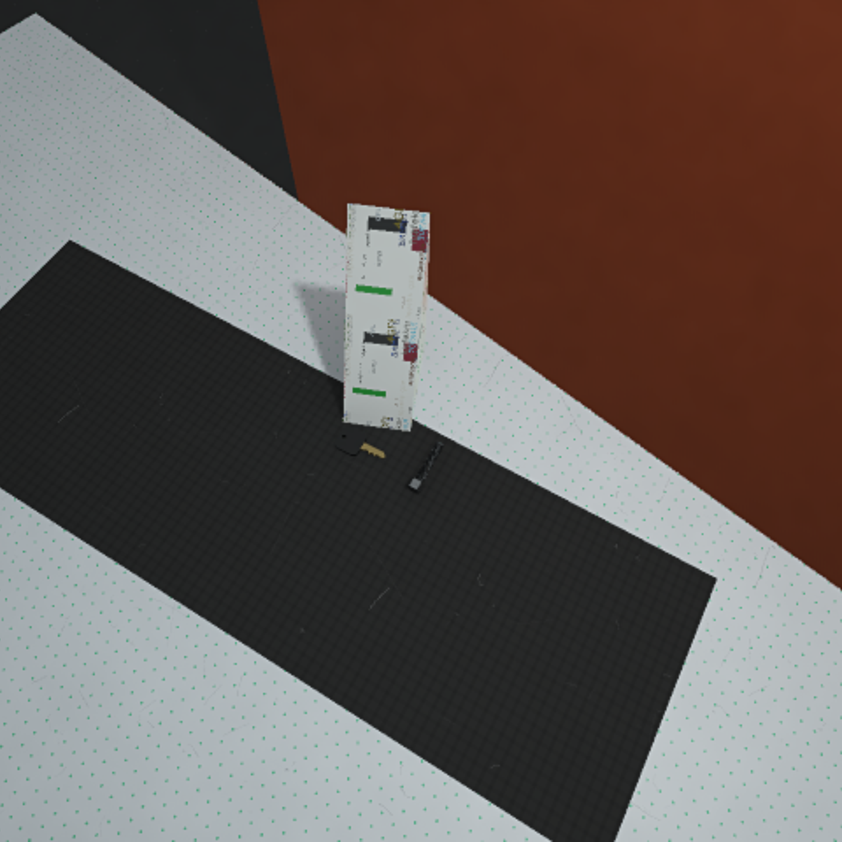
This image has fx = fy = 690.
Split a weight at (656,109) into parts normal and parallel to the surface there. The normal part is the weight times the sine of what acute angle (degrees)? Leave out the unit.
0
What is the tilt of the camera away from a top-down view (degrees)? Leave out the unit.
25
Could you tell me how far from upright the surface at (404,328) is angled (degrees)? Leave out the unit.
29
